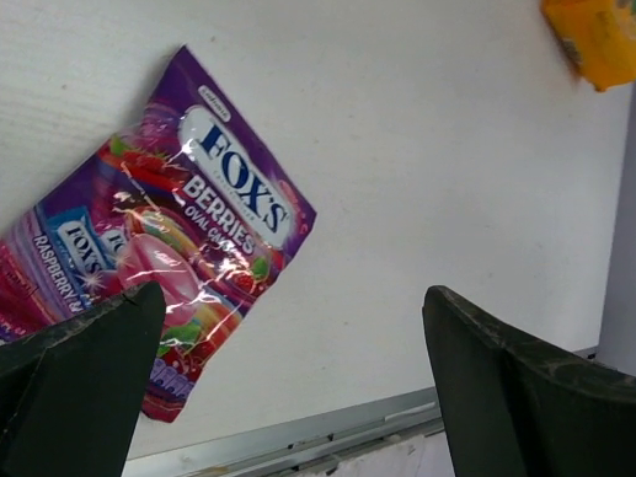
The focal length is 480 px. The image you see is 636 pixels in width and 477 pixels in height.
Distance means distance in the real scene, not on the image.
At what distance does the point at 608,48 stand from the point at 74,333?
58.5cm

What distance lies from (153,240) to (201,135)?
5.8 cm

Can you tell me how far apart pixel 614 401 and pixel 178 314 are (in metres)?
0.215

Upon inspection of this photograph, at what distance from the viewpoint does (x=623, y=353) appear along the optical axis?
2.452ft

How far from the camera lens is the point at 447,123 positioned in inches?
16.65

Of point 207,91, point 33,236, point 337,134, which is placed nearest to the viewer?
point 33,236

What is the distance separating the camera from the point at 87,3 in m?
0.230

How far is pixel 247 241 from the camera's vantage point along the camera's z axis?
0.868 ft

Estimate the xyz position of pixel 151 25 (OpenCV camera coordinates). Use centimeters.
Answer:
(-8.7, -11.2, 25.1)

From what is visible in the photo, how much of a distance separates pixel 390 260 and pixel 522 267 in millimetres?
223

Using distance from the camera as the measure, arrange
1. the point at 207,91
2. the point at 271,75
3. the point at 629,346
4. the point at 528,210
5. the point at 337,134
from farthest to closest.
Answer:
the point at 629,346
the point at 528,210
the point at 337,134
the point at 271,75
the point at 207,91

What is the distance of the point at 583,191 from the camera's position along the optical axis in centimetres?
62.7

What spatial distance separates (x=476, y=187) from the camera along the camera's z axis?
465 mm

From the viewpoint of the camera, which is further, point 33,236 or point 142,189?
point 142,189

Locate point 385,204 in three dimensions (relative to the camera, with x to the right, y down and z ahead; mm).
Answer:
(53, -27, 383)

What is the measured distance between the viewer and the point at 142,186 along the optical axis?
22.8cm

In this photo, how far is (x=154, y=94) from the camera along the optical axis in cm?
23.8

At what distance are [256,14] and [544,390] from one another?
0.913 ft

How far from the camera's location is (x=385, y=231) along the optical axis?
0.387m

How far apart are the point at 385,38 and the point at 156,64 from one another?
0.184 m

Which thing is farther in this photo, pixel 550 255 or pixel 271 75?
pixel 550 255

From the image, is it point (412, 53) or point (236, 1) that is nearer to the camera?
point (236, 1)

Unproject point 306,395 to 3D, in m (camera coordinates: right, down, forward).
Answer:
(-0.008, 0.114, 0.350)
